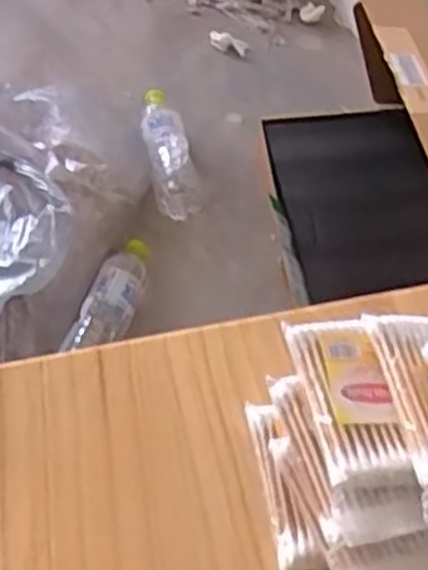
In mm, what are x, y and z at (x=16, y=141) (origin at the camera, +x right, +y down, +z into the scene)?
(-259, -188, 1046)

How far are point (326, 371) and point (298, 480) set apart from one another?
4.9cm

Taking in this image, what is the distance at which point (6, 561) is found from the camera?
381mm

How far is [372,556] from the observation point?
1.158 feet

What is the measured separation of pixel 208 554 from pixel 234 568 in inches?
0.49

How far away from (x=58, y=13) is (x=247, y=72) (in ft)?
1.210

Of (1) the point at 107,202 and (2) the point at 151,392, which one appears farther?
(1) the point at 107,202

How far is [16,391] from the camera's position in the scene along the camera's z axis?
425mm

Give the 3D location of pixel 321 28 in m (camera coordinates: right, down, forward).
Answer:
(0.188, -0.442, 1.370)

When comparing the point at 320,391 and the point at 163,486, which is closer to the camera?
the point at 320,391

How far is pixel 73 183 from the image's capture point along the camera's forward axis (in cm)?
102.6

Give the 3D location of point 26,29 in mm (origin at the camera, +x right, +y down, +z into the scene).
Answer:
(-327, -444, 1363)

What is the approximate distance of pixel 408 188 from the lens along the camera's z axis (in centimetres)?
108.3

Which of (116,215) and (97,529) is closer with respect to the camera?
(97,529)

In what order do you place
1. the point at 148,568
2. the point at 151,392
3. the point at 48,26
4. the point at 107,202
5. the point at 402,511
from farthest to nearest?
the point at 48,26 > the point at 107,202 > the point at 151,392 > the point at 148,568 > the point at 402,511

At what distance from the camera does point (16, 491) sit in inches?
15.73

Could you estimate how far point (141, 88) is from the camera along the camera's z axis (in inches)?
50.69

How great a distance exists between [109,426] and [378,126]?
0.839 meters

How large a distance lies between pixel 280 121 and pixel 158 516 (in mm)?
841

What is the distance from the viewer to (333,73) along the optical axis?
1273mm

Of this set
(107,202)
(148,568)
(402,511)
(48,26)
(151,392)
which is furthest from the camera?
(48,26)

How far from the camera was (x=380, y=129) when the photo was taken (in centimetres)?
114.6

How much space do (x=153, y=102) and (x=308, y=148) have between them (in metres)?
0.255
